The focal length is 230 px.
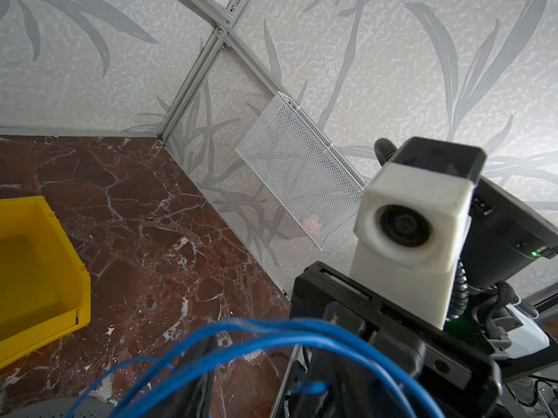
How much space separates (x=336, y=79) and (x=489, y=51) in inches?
12.37

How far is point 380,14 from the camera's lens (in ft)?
1.81

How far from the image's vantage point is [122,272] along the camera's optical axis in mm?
423

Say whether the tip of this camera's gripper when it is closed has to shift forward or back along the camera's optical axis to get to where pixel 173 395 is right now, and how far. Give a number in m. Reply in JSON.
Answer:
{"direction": "back", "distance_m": 0.033}

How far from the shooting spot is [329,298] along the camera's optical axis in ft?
0.43

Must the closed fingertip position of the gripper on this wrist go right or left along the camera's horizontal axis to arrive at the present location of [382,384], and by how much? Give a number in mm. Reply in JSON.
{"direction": "right", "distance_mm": 32}

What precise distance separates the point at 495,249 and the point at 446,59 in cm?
56.0

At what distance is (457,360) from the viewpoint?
4.46 inches

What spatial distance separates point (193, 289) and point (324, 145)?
0.46 meters

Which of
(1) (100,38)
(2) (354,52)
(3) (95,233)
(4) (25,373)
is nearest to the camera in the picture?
(4) (25,373)

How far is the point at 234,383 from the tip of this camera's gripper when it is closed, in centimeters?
44.9

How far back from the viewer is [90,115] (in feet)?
1.86

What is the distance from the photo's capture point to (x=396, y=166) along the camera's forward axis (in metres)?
0.09

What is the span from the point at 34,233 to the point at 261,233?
54.4 centimetres

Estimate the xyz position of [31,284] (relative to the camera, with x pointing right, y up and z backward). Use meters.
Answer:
(-0.352, -0.100, -0.323)

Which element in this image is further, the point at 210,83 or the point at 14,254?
the point at 210,83

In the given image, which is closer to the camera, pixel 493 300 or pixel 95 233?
pixel 493 300

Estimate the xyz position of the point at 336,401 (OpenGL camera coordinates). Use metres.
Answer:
(0.020, -0.064, -0.085)

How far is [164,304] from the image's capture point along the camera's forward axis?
0.44 meters

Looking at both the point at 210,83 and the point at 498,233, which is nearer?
the point at 498,233

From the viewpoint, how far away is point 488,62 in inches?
20.19

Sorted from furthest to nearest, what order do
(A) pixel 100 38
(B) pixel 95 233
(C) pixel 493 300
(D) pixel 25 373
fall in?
(A) pixel 100 38
(B) pixel 95 233
(D) pixel 25 373
(C) pixel 493 300

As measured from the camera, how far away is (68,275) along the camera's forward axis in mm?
319

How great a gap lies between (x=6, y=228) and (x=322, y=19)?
73.4 cm

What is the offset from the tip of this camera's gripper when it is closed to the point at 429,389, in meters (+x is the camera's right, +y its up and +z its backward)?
(0.079, -0.034, -0.025)

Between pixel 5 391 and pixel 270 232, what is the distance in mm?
603

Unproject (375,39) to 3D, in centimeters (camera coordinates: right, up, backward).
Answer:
(22.9, 37.9, -56.6)
